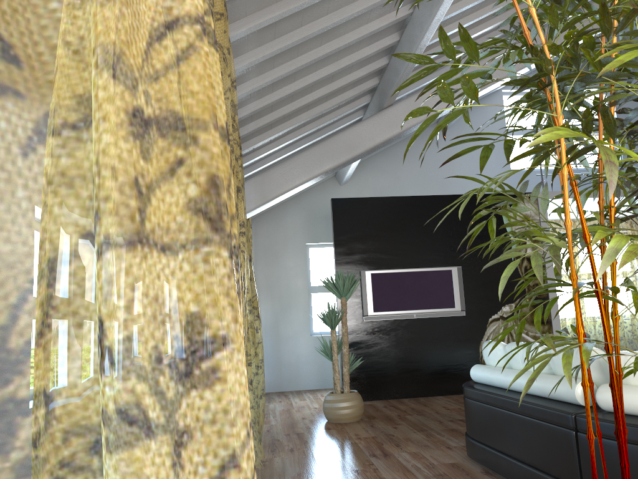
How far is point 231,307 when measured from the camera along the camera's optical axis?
36.6ft

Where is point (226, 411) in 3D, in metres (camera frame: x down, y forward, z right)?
(4.16, 13.33, -2.23)

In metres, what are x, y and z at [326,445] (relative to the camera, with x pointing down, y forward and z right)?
(1.68, 4.53, 0.06)

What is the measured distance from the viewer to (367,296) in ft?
23.1

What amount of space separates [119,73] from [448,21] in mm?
8397

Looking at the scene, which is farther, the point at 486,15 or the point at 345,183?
the point at 345,183

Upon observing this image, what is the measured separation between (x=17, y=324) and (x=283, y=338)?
3.74 meters

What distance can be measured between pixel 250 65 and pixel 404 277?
4.10 m

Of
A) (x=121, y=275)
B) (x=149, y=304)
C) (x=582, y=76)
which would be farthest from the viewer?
(x=121, y=275)

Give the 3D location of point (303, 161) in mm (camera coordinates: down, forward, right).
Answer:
(-791, 5633, -162)

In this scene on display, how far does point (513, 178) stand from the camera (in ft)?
30.7

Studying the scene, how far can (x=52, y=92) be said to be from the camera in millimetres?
6680

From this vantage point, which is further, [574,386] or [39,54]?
[39,54]

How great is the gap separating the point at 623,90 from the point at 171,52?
6015 millimetres

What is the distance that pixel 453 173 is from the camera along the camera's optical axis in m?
9.27

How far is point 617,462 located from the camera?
2317 millimetres

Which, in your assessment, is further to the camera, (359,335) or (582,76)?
(359,335)

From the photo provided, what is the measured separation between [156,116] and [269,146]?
7.61m

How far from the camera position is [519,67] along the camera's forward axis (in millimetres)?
6052

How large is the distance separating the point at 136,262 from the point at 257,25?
9589mm

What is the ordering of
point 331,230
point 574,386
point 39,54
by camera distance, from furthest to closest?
1. point 331,230
2. point 39,54
3. point 574,386

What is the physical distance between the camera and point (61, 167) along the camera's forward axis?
40.1 ft

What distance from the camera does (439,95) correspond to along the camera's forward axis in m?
1.32
